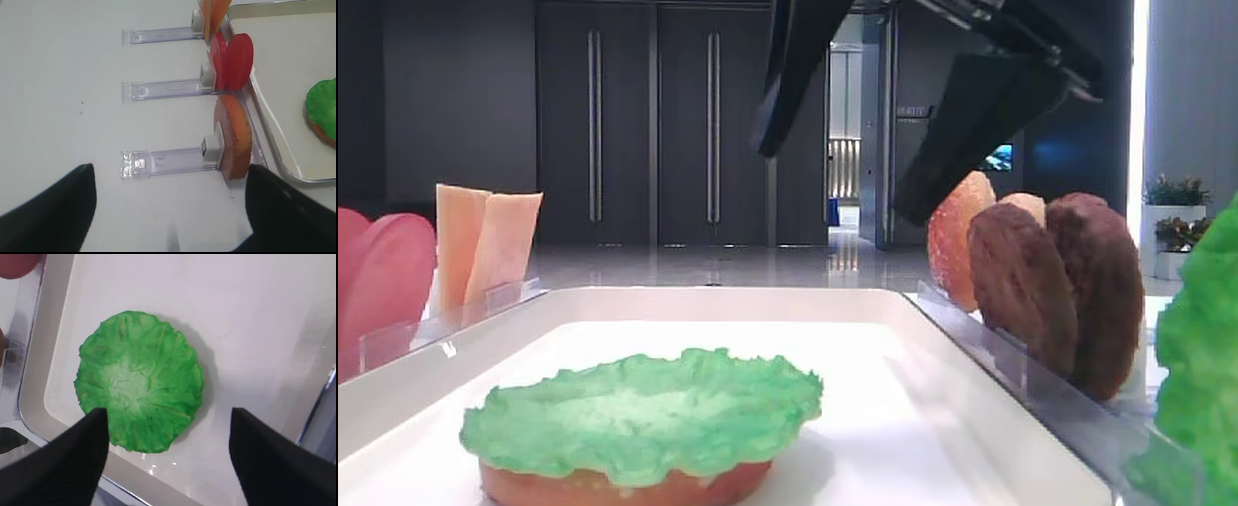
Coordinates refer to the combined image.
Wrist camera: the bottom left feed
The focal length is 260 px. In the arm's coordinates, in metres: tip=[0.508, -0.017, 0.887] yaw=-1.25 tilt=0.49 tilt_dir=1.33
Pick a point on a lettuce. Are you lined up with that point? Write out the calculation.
Lettuce: pixel (139, 380)
Spot straight below the gripper: (216, 388)
Offset right in the image ≈ -0.054 m
Offset up in the image ≈ 0.008 m
Image right, in the arm's axes = (cos(yaw), sin(yaw)) = (cos(-1.25), sin(-1.25)) = (0.315, -0.949)
Image up, in the arm's axes = (-sin(yaw), cos(yaw)) = (0.949, 0.315)
Move = offset right × image right + offset up × image up = -0.054 × (0.315, -0.949) + 0.008 × (0.949, 0.315) = (-0.009, 0.054) m
Goal = tip + move = (0.508, -0.017) + (-0.009, 0.054) = (0.499, 0.037) m
Distance to move = √((-0.009)² + 0.054²) = 0.055 m
Lined up (within 0.02 m)? 0.055 ≥ 0.02, so no
